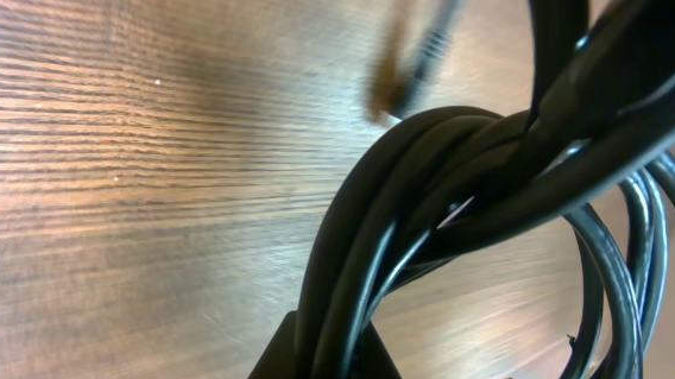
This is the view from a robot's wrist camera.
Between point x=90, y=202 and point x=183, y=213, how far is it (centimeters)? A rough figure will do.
That's roughly 3 cm.
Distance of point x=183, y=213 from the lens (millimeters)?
Around 137 mm.
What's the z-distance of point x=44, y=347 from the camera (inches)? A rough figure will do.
Around 5 in.
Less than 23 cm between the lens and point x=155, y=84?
yes
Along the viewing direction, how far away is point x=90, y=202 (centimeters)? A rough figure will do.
Depth: 12 cm.
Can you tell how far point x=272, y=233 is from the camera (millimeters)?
164 mm.
